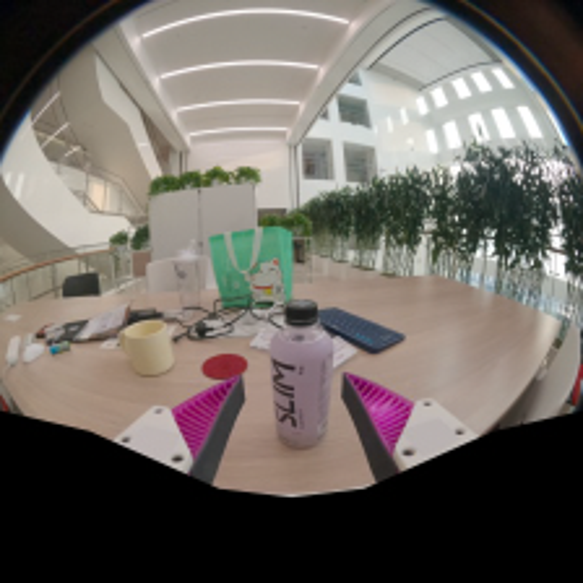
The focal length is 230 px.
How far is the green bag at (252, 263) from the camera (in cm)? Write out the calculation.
True size ≈ 23.0 cm
Edge pixels: (249, 231), (257, 301)
Apparent size = √((257 - 249)² + (301 - 231)²) = 70 px
Distance = focal length × true size / apparent size = 230 × 23.0 / 70 = 75.6 cm
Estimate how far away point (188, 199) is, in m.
2.77
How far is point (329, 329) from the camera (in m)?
0.56
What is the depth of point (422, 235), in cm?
261.5
